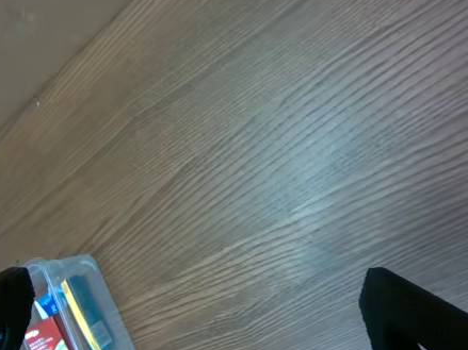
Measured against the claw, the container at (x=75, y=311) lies left.
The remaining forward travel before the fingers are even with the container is 10 in.
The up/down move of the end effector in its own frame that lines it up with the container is 12 in down.
